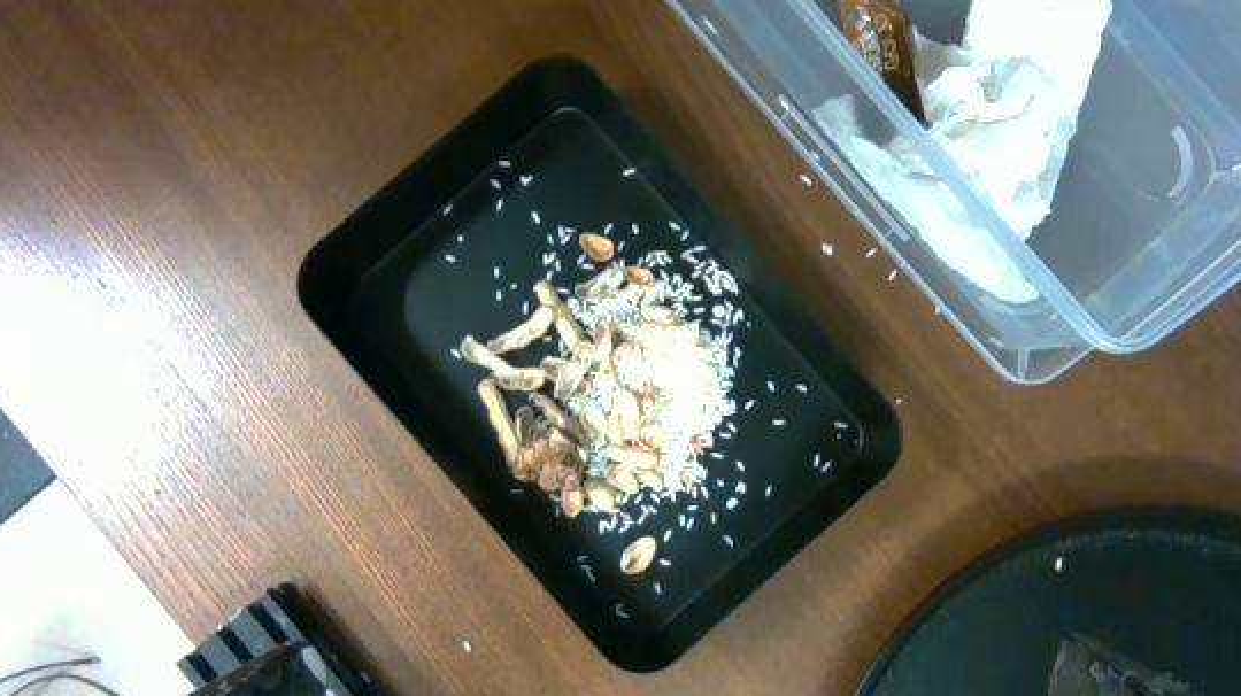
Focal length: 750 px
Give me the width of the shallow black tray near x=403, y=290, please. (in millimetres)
Around 276 millimetres across.

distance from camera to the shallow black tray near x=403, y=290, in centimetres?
I'd estimate 40.6 centimetres.

